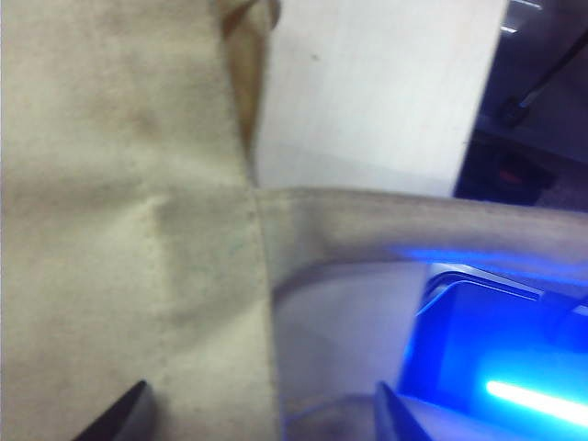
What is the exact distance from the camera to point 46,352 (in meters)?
0.123

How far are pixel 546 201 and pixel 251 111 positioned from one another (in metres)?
0.886

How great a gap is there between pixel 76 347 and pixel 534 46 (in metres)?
1.139

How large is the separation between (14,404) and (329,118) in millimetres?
137

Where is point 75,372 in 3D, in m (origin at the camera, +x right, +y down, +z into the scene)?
(-0.065, 0.044, 0.121)

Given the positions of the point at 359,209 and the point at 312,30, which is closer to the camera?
the point at 359,209

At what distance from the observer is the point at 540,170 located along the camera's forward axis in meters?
0.864

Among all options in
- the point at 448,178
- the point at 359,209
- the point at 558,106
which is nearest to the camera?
the point at 359,209

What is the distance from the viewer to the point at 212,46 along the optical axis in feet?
0.445

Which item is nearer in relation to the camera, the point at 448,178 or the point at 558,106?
the point at 448,178

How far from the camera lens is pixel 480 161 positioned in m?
0.873

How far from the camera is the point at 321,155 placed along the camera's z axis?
0.155 meters

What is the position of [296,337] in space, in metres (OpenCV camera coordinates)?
(-0.002, 0.040, 0.143)

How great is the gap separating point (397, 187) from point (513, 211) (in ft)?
0.132

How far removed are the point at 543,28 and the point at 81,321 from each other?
117.4 centimetres

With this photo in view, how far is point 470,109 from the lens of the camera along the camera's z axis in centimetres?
15.6

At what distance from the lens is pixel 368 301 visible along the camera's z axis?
145 millimetres

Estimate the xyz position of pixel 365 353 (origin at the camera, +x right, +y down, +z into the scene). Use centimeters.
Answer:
(2.1, 4.5, 14.1)

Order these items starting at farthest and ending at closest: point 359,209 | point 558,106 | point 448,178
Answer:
point 558,106
point 448,178
point 359,209

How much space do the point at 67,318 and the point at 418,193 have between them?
121 mm

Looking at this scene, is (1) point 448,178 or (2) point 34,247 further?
(1) point 448,178

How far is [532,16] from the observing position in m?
0.994

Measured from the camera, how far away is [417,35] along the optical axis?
0.163 m
